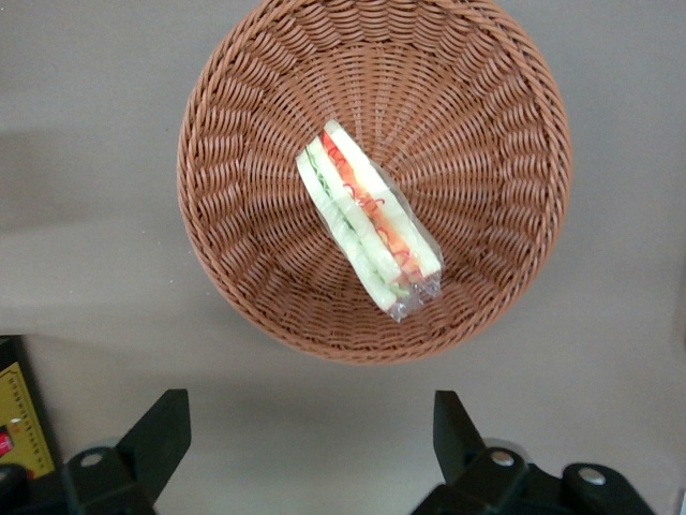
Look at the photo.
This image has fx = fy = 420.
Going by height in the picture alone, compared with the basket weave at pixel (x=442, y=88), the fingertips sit lower.
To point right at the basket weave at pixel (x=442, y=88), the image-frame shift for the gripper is up.
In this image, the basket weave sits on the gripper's right.
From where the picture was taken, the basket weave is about 324 millimetres away.
